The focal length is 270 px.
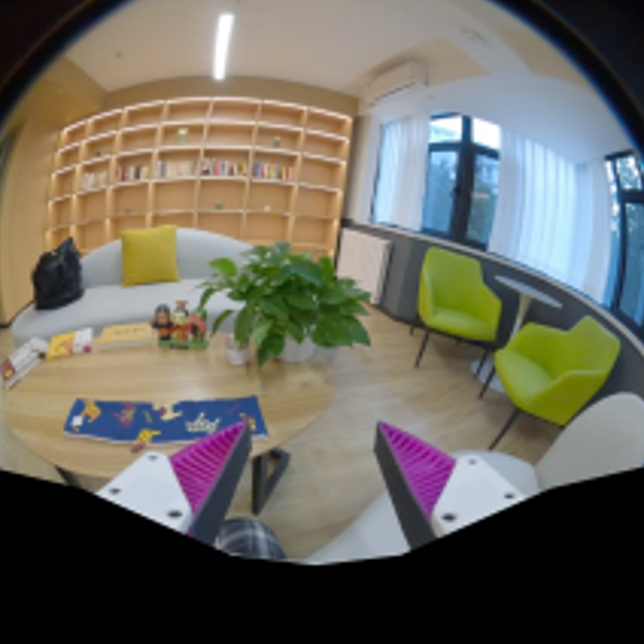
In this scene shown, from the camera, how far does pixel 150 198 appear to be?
2265 mm

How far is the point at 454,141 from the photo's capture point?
2160 millimetres

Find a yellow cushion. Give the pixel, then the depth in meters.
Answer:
[150, 253], 1.373 meters

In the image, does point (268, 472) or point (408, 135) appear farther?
point (408, 135)

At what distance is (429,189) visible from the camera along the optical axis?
8.744ft

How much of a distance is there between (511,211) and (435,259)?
99.8 centimetres

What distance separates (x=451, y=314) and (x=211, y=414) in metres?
1.749

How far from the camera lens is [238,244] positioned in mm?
1769

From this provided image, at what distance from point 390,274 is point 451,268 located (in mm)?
752

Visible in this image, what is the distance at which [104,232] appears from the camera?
2.134 m

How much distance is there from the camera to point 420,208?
2590 millimetres

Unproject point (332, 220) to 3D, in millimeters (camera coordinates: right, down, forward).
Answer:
(144, -1332, 3308)

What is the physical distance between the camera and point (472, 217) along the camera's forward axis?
2363 millimetres

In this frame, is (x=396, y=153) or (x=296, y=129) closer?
(x=296, y=129)

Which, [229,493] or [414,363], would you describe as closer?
[229,493]

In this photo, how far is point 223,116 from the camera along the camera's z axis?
219.0cm

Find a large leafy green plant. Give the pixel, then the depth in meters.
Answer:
(284, 293), 0.618 meters

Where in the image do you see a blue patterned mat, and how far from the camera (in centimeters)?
[153,420], 46.3 centimeters

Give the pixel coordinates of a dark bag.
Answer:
(59, 277)

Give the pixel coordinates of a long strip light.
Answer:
[223, 47]

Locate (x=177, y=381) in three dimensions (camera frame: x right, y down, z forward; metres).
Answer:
(-0.379, 0.155, 0.614)

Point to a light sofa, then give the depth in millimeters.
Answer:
(153,290), 1305 millimeters

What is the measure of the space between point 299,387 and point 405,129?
3.213 meters
